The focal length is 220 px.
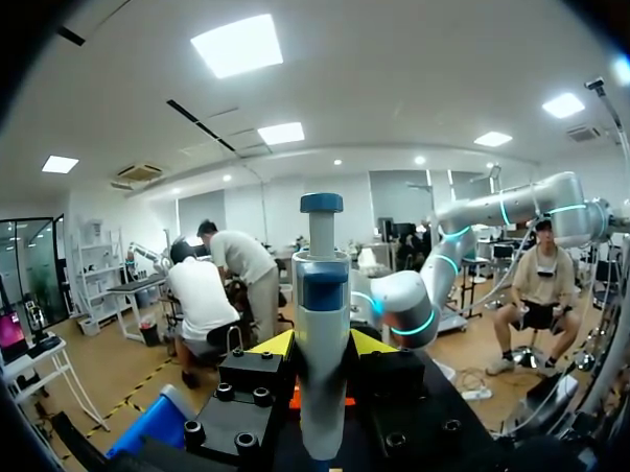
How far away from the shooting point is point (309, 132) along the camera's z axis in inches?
120.51

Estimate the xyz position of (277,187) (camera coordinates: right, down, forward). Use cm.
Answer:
(-92.4, -120.0, 533.3)

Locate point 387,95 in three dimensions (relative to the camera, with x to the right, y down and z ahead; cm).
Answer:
(80.4, -161.7, 206.8)

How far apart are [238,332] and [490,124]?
4104 mm

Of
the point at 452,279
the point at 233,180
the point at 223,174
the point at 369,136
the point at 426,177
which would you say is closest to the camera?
the point at 452,279

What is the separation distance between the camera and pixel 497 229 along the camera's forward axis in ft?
11.837

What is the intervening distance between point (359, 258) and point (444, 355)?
136.9 centimetres

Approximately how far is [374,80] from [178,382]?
3457 millimetres

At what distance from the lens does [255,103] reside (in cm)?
205.5

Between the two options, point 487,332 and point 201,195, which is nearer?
point 487,332

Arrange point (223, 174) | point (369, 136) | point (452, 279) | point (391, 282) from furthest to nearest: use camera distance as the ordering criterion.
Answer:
point (223, 174) → point (369, 136) → point (452, 279) → point (391, 282)

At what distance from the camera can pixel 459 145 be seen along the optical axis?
3.482 meters

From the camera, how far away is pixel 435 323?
0.397 metres

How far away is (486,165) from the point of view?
4.294m

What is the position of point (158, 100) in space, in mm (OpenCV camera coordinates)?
(-1493, -1318, 1421)

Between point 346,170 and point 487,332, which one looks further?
point 346,170

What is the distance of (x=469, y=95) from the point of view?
1.732 meters

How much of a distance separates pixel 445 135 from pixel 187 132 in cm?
396.1

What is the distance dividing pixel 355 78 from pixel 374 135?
65.98 inches

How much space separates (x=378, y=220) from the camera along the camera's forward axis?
5315 mm

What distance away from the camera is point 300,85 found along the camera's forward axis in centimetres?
182.6

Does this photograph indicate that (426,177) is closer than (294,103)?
No

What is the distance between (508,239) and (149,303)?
748.3 cm
